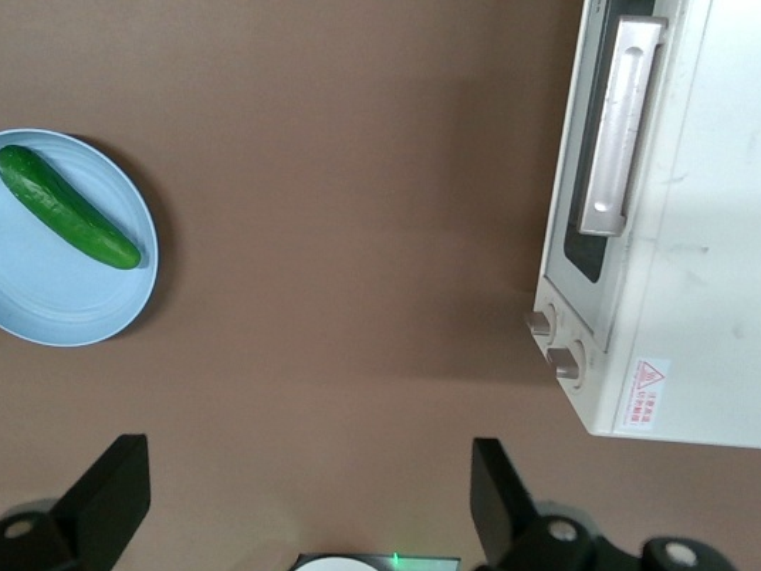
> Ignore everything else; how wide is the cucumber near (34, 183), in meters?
0.04 m
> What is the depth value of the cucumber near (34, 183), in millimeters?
505 mm
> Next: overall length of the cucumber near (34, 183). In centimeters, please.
16 cm
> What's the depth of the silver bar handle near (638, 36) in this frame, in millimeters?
319 mm
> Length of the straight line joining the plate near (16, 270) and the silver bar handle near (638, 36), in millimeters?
597 mm
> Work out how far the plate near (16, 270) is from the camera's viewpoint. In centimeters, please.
57 cm
